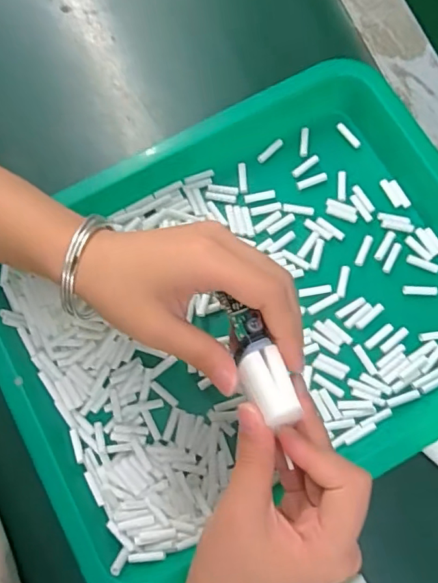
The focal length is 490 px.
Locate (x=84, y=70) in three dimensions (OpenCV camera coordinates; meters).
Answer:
(-0.107, -0.173, 0.408)

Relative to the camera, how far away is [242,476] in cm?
22.3

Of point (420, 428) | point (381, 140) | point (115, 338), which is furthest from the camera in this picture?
point (381, 140)

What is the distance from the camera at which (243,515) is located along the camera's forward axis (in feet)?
0.714

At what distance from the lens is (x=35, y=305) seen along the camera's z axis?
340 mm

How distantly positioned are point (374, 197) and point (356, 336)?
0.105 meters

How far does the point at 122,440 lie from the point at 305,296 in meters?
0.157

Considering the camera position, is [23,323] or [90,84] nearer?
[23,323]

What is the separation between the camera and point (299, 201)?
1.197ft

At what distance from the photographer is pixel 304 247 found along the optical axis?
1.159 ft

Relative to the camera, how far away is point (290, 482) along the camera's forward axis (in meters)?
0.251

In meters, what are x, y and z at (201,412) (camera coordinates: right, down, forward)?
(-0.011, 0.083, 0.324)

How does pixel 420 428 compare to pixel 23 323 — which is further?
pixel 23 323

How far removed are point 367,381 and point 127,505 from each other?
0.571 ft

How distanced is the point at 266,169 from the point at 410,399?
0.195 m

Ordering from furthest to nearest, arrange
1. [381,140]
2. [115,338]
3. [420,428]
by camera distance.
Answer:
1. [381,140]
2. [115,338]
3. [420,428]

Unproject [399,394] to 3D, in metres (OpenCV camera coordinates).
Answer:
(0.121, 0.071, 0.323)

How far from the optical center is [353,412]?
32.0cm

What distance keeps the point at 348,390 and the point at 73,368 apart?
0.185m

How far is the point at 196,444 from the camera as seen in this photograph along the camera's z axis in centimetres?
31.7

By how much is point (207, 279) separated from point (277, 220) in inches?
5.85

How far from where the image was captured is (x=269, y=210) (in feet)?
1.192
